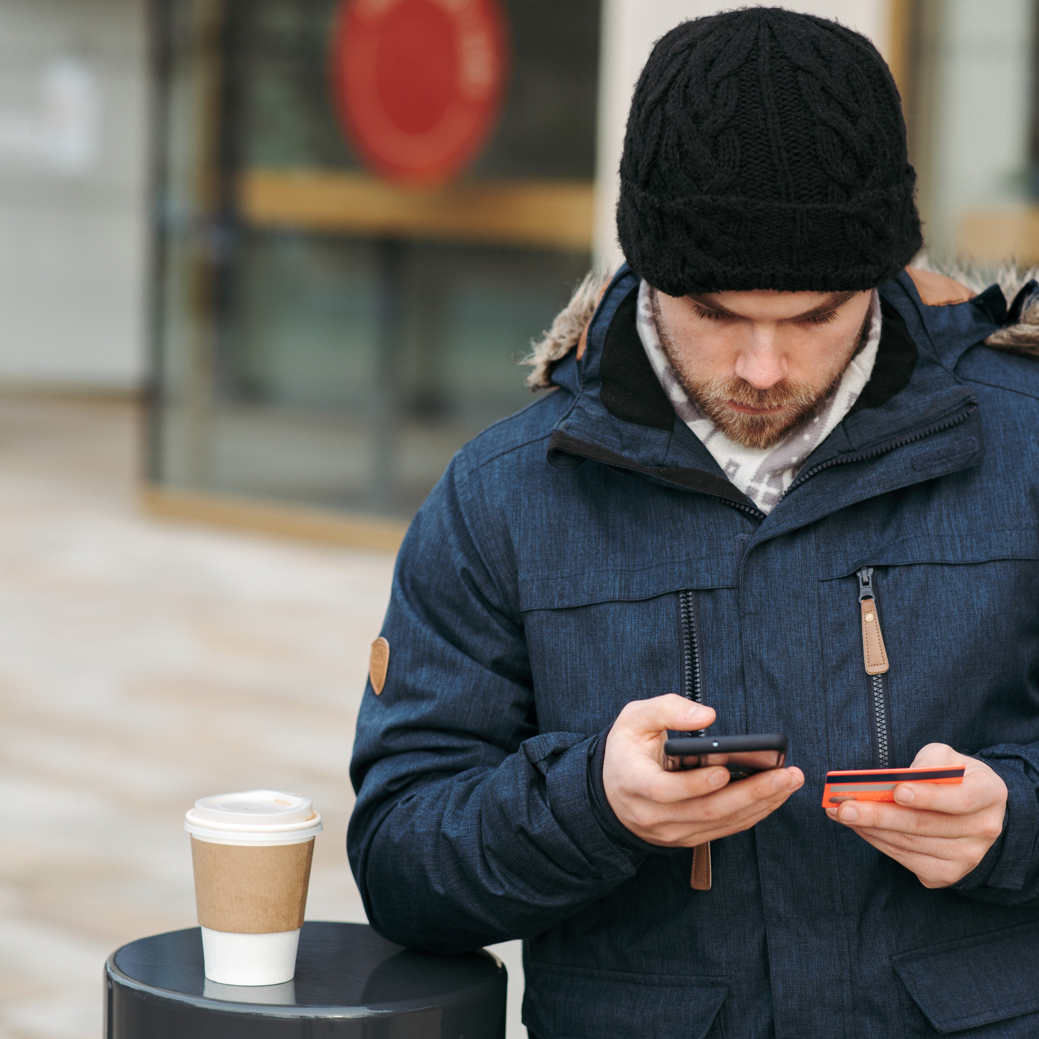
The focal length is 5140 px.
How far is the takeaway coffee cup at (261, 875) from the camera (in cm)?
330.1
